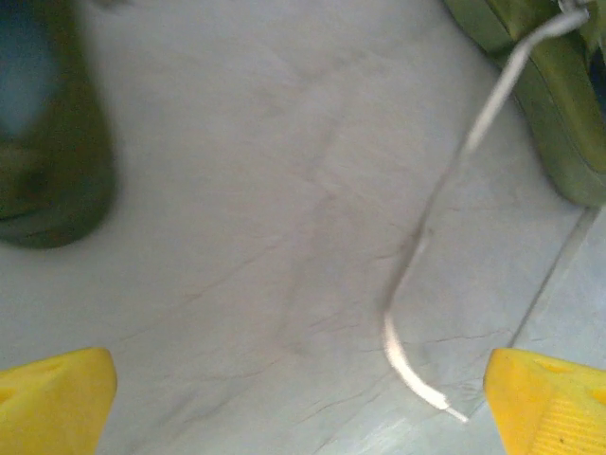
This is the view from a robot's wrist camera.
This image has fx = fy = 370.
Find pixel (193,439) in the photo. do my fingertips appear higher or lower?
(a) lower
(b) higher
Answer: b
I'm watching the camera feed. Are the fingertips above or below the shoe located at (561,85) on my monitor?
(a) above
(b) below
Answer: b
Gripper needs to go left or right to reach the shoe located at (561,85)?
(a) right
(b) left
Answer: a
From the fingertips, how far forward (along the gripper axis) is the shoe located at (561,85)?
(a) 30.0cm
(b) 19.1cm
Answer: b
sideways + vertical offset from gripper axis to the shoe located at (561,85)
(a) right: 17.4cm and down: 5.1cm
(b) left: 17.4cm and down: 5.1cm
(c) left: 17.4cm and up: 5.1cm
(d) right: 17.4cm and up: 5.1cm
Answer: d
